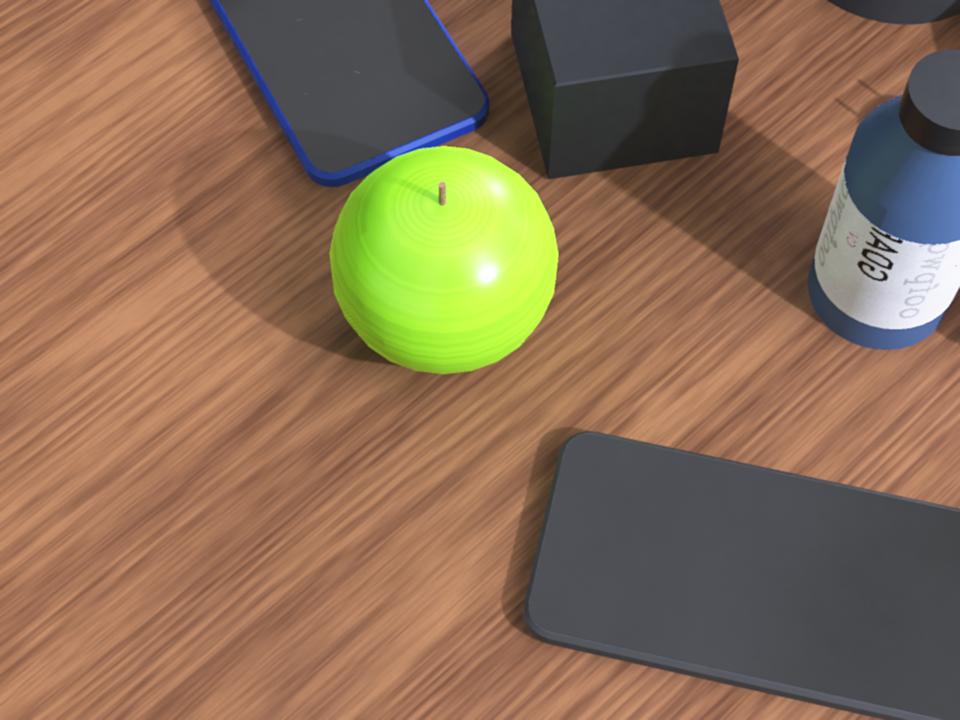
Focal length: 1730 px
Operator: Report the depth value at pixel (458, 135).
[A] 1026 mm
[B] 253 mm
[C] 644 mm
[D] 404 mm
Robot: [C] 644 mm
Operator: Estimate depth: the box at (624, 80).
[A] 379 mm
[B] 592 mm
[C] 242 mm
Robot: [B] 592 mm
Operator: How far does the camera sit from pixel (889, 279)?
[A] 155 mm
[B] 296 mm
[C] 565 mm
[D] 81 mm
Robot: [C] 565 mm
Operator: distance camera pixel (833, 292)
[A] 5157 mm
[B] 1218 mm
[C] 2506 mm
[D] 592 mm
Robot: [D] 592 mm
